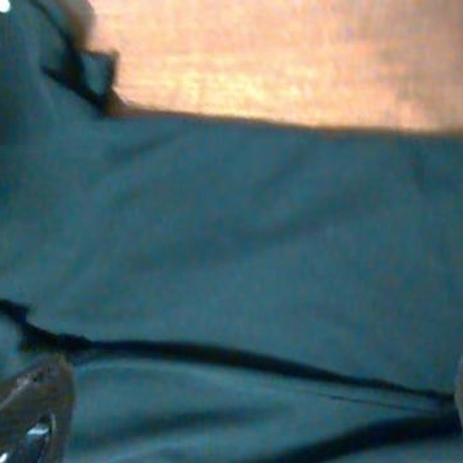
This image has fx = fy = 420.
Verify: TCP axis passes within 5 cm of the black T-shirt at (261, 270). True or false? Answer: false
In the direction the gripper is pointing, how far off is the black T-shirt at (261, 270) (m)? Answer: 0.188 m
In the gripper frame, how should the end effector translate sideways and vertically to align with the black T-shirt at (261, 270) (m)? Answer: left by 0.002 m, down by 0.078 m
